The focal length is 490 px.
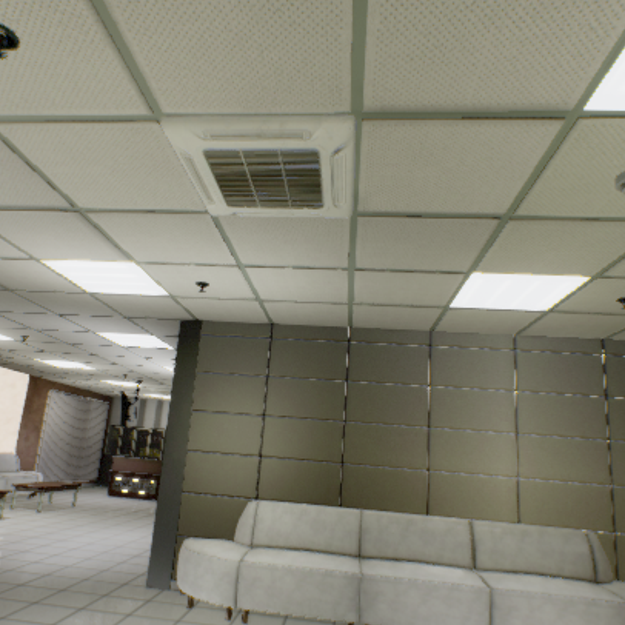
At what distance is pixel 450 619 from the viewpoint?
178 inches

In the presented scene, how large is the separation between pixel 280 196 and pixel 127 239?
163 cm

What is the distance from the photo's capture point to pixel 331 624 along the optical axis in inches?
191

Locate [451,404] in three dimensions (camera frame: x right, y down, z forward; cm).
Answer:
(166, 112, 596)

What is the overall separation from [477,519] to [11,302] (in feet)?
20.7

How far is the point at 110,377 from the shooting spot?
42.3 ft

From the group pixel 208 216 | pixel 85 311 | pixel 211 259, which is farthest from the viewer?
pixel 85 311

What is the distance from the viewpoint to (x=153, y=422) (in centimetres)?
1809

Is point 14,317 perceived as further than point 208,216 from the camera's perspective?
Yes

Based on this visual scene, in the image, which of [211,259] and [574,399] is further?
[574,399]

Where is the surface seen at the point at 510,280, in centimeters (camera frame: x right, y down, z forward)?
(172, -26, 444)

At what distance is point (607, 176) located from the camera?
2865mm

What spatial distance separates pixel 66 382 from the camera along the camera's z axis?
580 inches

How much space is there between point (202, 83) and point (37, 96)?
865mm

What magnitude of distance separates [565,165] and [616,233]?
1.02 meters

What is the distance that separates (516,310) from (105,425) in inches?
645

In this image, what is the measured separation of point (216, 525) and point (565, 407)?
436cm

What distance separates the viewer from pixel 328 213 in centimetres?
332

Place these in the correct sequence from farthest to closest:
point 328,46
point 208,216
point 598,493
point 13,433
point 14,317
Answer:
point 13,433 → point 14,317 → point 598,493 → point 208,216 → point 328,46

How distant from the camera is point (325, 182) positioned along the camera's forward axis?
2965 millimetres

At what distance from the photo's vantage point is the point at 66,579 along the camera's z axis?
5.53m

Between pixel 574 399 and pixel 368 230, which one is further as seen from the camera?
pixel 574 399

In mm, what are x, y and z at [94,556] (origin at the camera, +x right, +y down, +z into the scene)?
(-3170, 3548, 6764)
